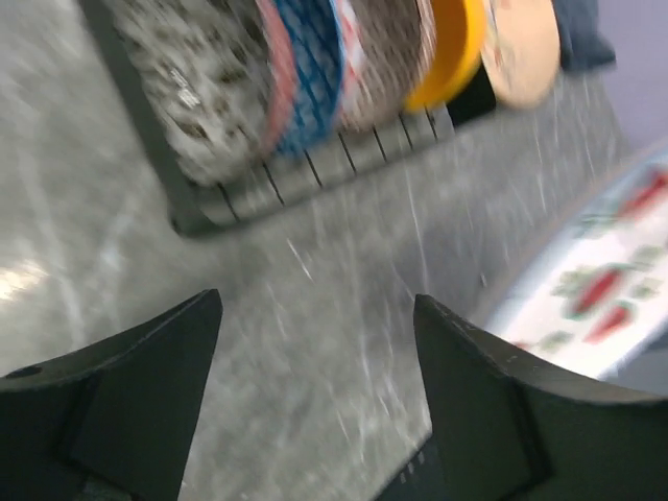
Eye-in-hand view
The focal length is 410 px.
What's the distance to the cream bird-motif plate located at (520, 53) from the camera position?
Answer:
48 centimetres from the camera.
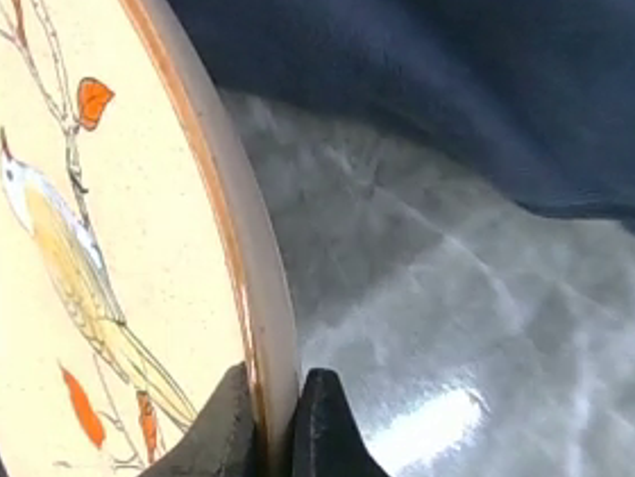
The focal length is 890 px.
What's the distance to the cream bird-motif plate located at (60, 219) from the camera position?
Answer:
21 centimetres from the camera.
